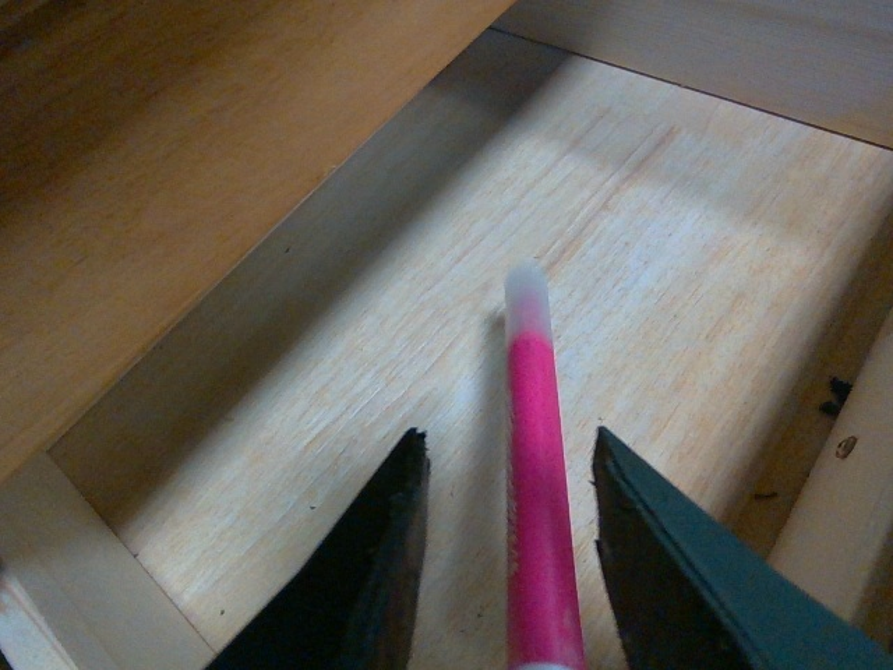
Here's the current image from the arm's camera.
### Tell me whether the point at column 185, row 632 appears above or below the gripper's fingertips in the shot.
below

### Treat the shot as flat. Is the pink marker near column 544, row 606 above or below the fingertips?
below

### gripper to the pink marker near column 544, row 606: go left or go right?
right

